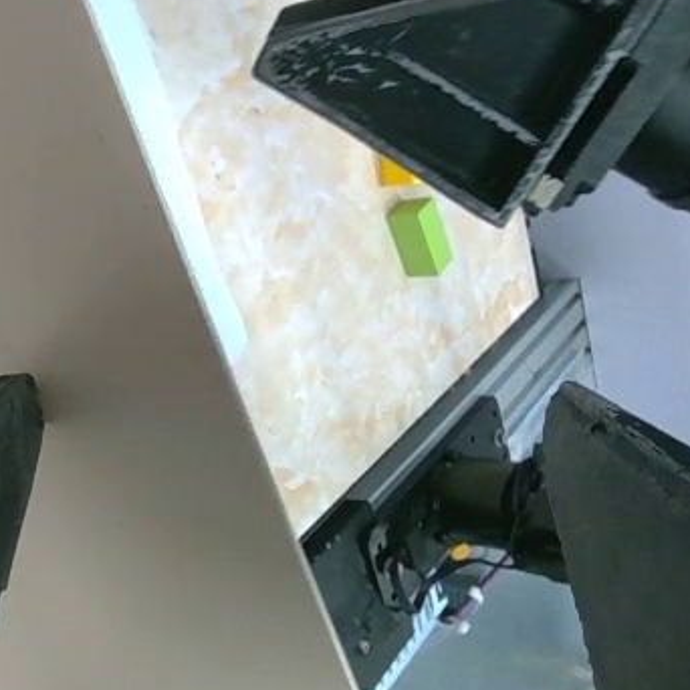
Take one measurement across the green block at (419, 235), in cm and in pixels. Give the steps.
Actual size ≈ 5.6 cm
Edges: (408, 200), (433, 275)
Apparent size = √((433 - 408)² + (275 - 200)²) = 79 px
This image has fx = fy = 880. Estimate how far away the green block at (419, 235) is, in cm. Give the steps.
Distance from the camera = focal length · actual size / apparent size = 880 · 5.6 / 79 = 62.4 cm
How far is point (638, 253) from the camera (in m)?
0.815
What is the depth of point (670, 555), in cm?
9.9
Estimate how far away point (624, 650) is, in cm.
11.2
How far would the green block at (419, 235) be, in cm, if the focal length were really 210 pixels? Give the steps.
Distance from the camera = focal length · actual size / apparent size = 210 · 5.6 / 79 = 14.9 cm
